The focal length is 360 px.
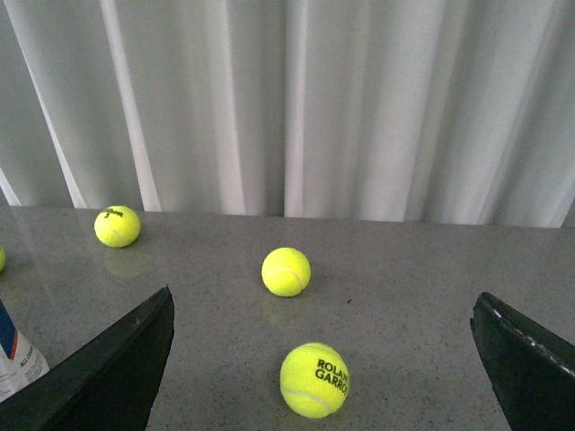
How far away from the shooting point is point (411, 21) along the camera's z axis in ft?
1.679

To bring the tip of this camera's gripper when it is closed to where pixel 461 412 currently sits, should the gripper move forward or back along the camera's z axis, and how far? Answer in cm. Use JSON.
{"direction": "forward", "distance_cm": 25.6}

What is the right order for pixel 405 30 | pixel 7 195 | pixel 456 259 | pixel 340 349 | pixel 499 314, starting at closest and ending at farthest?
pixel 499 314
pixel 340 349
pixel 405 30
pixel 456 259
pixel 7 195

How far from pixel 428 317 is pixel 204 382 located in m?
0.291

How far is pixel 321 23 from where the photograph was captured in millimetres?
515

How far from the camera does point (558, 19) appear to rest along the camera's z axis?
511 millimetres

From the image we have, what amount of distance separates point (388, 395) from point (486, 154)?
1.471 feet

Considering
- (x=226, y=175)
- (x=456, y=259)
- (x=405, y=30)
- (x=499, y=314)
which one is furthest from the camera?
(x=226, y=175)

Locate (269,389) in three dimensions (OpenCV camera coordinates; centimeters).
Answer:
(-1.9, 17.9, 37.5)

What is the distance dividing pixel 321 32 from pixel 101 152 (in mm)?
455

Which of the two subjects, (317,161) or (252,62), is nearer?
(252,62)

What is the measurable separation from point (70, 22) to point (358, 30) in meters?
0.445

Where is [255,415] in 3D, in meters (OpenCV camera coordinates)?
(-0.032, 0.193, 0.350)

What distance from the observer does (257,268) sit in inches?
21.95

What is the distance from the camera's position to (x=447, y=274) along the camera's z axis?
1.804 ft

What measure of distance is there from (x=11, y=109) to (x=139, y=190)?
25.0 cm

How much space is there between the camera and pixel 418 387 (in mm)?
380

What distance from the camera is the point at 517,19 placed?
1.671 ft

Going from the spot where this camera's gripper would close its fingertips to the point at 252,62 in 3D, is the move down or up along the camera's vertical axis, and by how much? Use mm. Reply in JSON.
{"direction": "up", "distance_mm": 267}

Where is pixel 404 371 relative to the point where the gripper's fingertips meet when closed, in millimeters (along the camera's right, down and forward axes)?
(123, 147, 297)

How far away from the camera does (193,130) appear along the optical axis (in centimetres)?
64.0

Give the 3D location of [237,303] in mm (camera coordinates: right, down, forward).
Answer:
(-68, 114, 488)

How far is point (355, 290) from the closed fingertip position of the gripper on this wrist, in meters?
0.429

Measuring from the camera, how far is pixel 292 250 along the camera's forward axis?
1.614 ft

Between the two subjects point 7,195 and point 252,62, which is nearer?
point 252,62

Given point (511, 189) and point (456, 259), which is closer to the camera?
point (456, 259)

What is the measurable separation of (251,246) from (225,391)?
27.5 centimetres
